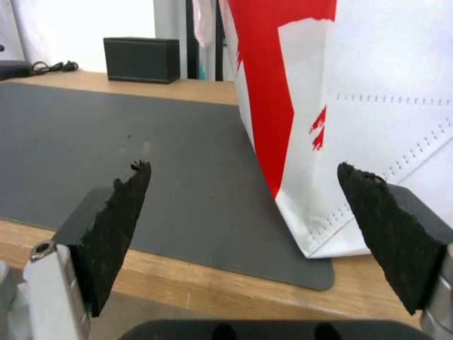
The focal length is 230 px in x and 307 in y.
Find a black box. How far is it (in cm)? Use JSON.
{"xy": [136, 59], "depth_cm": 70.6}
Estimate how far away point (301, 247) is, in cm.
20.2
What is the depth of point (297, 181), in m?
0.198
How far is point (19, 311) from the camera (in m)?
0.072
